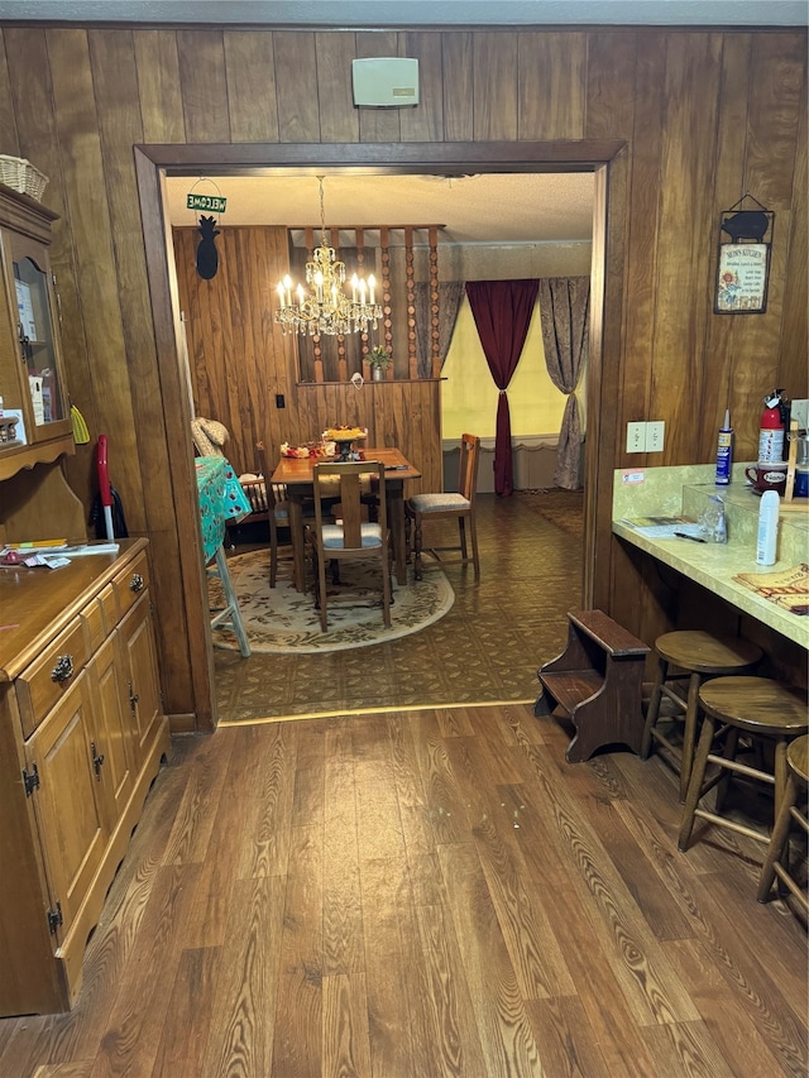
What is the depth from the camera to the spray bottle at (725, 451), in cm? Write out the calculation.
Opposite edges: (728, 409), (722, 485)
Real size across the view ≈ 29.7 cm
Size in pixels = √((728 - 722)² + (485 - 409)²) = 76 px
Focal length ≈ 700 px
Distance from the camera = focal length · real size / size in pixels = 700 · 29.7 / 76 = 273.6 cm
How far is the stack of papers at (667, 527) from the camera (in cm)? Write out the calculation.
Opposite edges: (624, 524), (701, 524)
Real size across the view ≈ 29.2 cm
Size in pixels = 701 - 624 = 77 px
Distance from the camera = focal length · real size / size in pixels = 700 · 29.2 / 77 = 265.5 cm
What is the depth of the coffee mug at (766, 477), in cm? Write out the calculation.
Opposite edges: (746, 478), (786, 478)
Real size across the view ≈ 14.4 cm
Size in pixels = 786 - 746 = 40 px
Distance from the camera = focal length · real size / size in pixels = 700 · 14.4 / 40 = 252.0 cm
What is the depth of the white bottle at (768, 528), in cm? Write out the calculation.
Opposite edges: (770, 490), (764, 567)
Real size across the view ≈ 23.3 cm
Size in pixels = √((770 - 764)² + (567 - 490)²) = 77 px
Distance from the camera = focal length · real size / size in pixels = 700 · 23.3 / 77 = 211.8 cm
